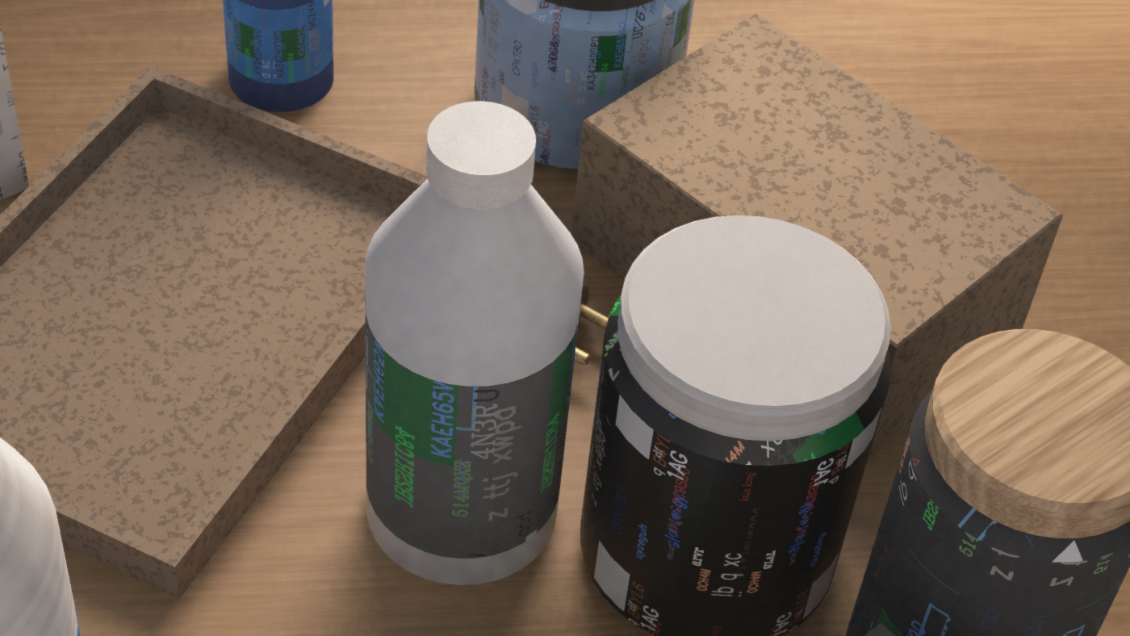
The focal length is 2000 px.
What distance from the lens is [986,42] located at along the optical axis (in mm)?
861

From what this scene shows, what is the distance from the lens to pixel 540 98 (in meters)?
0.759

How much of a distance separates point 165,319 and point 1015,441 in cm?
32.2

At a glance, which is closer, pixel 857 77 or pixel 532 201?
pixel 532 201

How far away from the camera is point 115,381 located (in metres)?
0.697

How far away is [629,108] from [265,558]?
0.682 ft

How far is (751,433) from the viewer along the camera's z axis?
1.839 feet

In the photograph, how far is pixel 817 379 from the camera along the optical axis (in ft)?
1.846

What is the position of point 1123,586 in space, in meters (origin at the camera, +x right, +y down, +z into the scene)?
(0.188, 0.090, 0.672)

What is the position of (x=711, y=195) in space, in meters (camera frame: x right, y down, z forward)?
(0.051, -0.043, 0.694)

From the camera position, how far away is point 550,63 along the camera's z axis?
744 mm

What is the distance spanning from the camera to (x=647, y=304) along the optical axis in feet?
1.895

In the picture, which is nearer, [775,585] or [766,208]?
[775,585]

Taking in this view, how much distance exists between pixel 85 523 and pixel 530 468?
14.5 centimetres

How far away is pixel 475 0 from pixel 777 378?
34.6 cm

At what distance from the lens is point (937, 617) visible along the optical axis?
0.570 meters

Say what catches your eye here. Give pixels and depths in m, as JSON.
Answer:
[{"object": "box", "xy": [826, 179], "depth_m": 0.704}, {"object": "bottle", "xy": [469, 356], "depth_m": 0.569}]

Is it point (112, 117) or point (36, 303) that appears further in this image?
point (112, 117)
